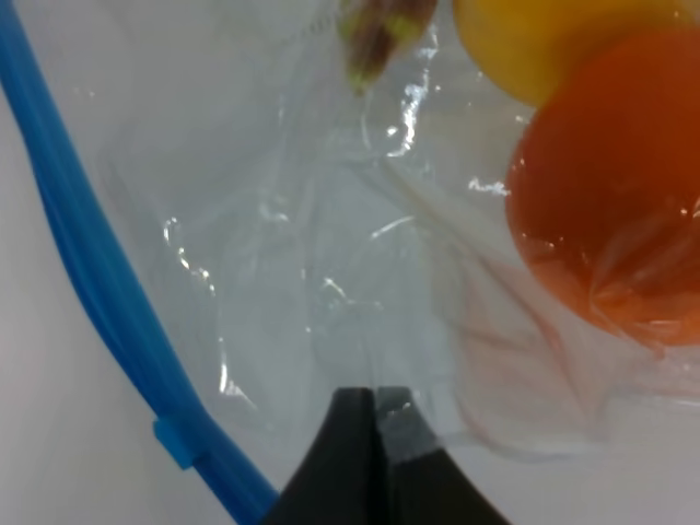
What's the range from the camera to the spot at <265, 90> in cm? 31.5 cm
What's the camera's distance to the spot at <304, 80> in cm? 30.1 cm
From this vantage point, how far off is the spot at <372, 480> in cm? 9.6 cm
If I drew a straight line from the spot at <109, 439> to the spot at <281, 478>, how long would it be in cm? 12.8 cm
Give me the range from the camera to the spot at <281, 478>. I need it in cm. 28.4 cm
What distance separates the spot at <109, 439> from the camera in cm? 36.2 cm
